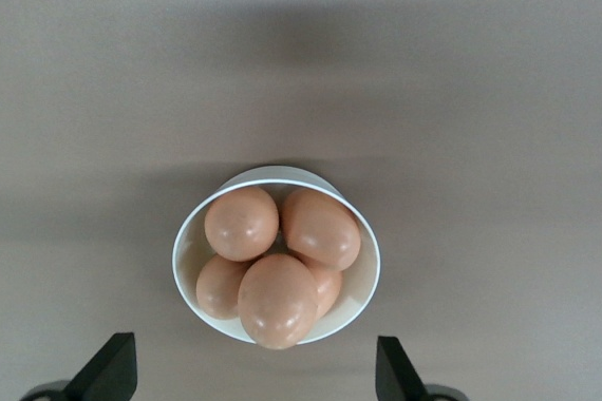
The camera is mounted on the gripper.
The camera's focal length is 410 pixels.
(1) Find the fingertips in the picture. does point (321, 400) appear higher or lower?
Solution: lower
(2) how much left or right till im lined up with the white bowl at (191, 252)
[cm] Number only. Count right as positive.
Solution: -4.6
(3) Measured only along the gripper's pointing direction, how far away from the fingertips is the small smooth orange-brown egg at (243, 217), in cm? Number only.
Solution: 5.7
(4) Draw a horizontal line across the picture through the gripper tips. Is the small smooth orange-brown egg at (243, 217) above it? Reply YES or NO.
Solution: YES
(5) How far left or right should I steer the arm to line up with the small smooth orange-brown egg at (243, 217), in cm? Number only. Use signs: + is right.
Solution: -1.1
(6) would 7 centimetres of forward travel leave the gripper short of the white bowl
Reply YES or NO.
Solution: YES
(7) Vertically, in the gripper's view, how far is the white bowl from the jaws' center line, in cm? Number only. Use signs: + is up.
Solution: +1.5
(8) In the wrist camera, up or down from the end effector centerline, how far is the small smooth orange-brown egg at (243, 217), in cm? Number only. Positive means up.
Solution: +4.2
